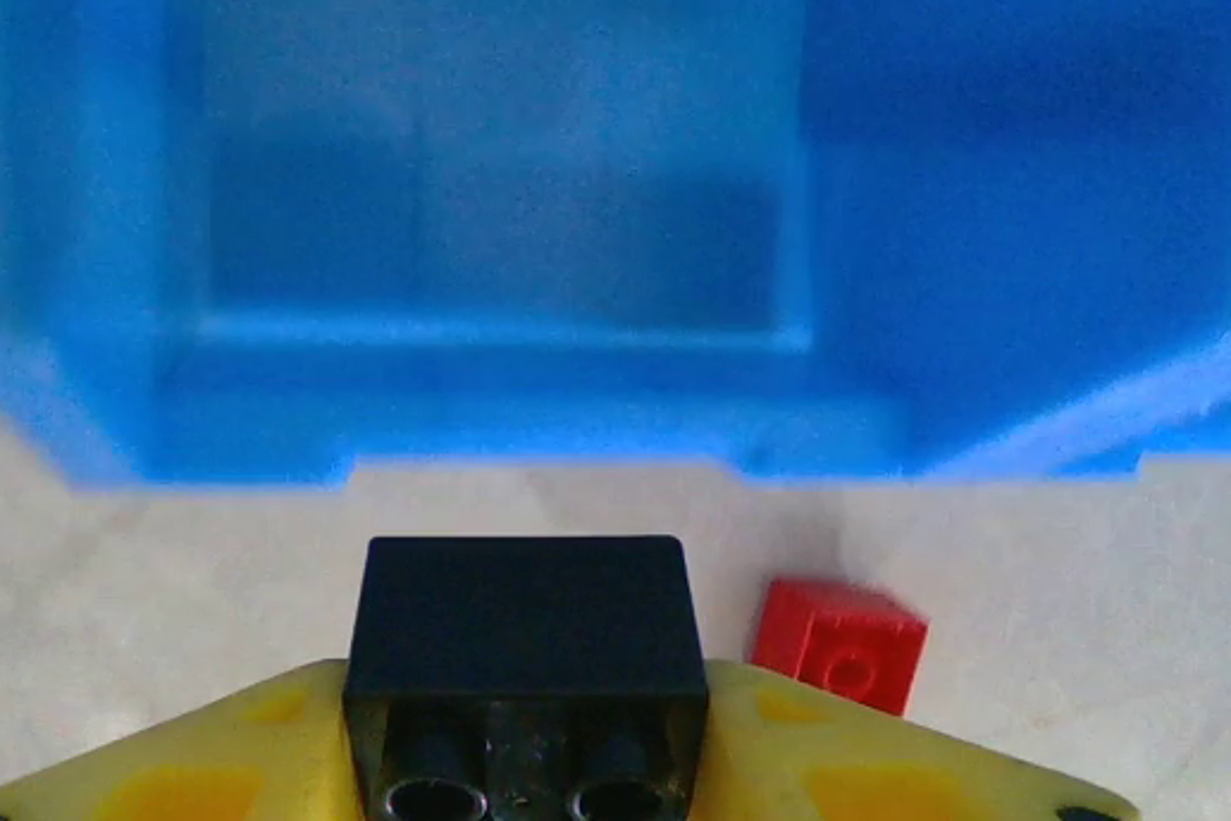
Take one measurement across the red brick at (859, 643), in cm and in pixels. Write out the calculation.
Real size ≈ 3.7 cm
Edge pixels: (758, 610), (917, 663)
Size in the image = sqrt((917 - 758)^2 + (663 - 610)^2) = 168 px
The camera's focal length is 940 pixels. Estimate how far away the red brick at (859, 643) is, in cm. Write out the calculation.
Distance = focal length * real size / size in the image = 940 * 3.7 / 168 = 20.7 cm
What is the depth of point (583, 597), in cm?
8.8
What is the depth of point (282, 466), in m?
0.148
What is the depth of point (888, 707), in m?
0.219
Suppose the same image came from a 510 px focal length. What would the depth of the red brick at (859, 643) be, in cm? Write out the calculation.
Distance = focal length * real size / size in the image = 510 * 3.7 / 168 = 11.2 cm
